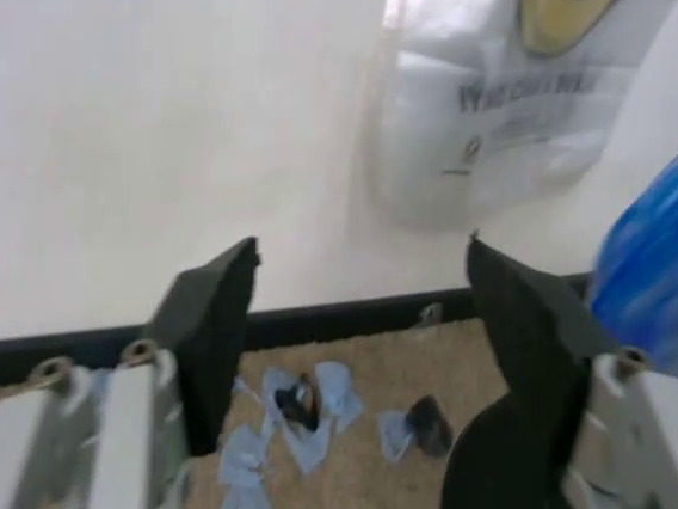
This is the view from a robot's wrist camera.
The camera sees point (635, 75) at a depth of 44.2 centimeters.
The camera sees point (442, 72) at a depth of 30.9 centimeters.
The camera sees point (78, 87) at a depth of 28.0 centimeters.
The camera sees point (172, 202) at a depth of 35.0 centimeters.
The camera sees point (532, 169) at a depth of 44.0 centimeters.
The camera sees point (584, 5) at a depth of 34.1 centimeters.
